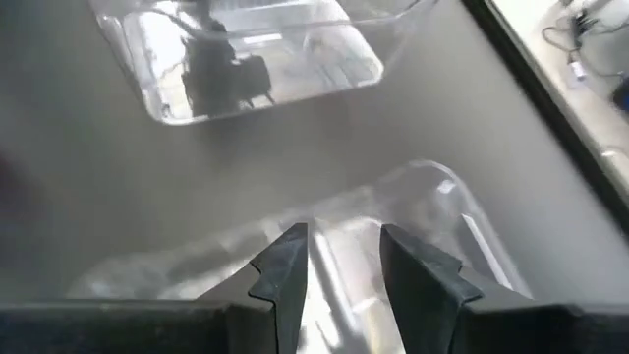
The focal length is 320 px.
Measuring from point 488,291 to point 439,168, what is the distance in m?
0.186

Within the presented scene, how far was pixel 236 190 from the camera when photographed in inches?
11.73

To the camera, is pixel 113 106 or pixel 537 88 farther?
pixel 537 88

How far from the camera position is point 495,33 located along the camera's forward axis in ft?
1.579

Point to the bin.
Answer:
[423, 226]

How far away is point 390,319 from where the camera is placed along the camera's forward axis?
287mm

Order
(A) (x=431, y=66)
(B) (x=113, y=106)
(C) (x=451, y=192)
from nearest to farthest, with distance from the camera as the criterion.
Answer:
(C) (x=451, y=192), (B) (x=113, y=106), (A) (x=431, y=66)

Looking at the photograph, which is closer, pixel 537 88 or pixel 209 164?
pixel 209 164

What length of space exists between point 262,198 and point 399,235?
0.219 metres

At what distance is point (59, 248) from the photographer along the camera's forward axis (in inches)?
9.75

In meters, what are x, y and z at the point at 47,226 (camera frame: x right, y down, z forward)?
(-0.213, 0.038, 0.251)

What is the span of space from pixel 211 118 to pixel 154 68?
8.0 centimetres

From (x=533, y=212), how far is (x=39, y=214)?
0.492m

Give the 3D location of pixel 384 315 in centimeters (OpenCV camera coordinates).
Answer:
(6.3, 12.3, 28.8)

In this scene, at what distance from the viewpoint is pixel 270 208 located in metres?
0.299

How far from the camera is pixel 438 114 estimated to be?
393mm

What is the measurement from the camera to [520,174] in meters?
0.390

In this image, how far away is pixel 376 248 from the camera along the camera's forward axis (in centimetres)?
30.9
